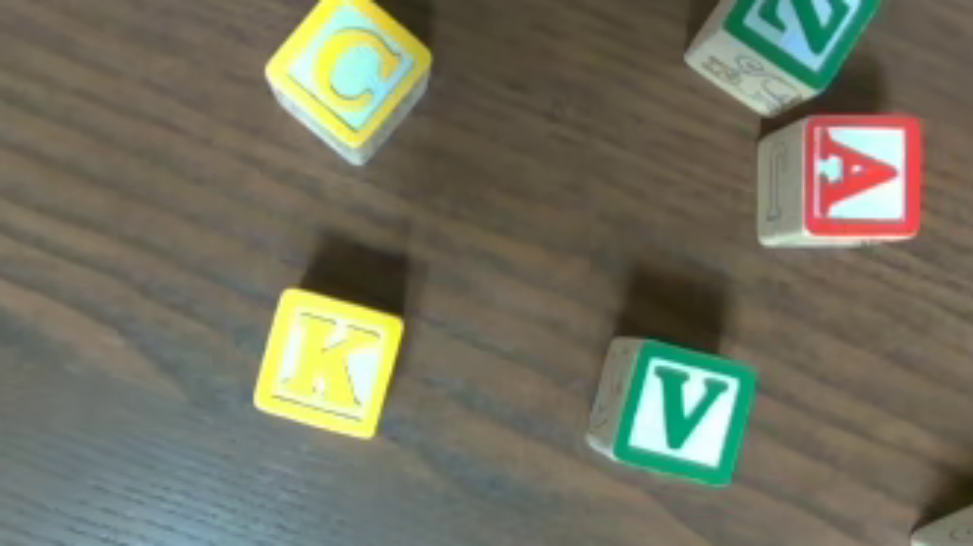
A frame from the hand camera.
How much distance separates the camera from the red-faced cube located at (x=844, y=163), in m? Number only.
0.230
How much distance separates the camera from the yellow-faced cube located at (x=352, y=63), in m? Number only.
0.226
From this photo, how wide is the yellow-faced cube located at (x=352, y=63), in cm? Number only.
3.2
